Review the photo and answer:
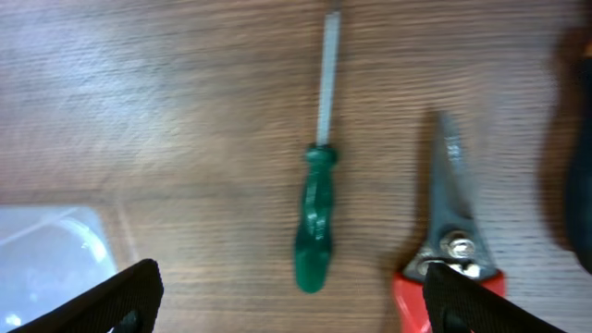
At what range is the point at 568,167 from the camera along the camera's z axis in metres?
0.125

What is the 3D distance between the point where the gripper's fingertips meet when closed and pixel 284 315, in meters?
0.093

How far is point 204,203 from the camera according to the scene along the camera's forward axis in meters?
0.155

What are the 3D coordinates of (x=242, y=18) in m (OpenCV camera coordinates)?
(-0.021, -0.062, 0.127)

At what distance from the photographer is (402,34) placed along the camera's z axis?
122mm

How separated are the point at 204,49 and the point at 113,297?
10.3 cm

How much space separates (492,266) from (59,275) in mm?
239

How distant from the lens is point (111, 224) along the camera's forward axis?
0.541 feet

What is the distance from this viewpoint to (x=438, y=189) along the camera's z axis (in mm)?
135

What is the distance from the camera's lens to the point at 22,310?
0.191 m

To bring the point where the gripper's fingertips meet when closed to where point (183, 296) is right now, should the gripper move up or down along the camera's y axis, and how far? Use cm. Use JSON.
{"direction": "down", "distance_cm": 4.2}

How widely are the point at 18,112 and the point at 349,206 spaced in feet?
0.568

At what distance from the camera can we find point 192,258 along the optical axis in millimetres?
166

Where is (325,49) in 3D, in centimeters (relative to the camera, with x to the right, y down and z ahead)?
(1.4, -4.9, 12.7)

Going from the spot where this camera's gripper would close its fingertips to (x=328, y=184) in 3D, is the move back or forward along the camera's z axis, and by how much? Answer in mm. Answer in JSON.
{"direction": "forward", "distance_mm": 38}

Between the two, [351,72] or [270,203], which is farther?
[270,203]

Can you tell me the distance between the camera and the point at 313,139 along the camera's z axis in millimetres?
139

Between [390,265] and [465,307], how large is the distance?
8.5 centimetres

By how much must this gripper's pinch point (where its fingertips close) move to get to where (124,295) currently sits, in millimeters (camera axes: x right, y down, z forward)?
(-42, -2, -20)

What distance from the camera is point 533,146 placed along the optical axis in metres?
0.130

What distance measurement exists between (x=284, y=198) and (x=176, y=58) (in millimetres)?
82

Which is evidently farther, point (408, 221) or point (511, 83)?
point (408, 221)

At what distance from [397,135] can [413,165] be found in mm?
16

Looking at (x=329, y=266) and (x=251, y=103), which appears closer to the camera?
(x=251, y=103)

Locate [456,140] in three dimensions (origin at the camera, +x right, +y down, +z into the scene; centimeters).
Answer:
(7.2, -1.1, 13.2)
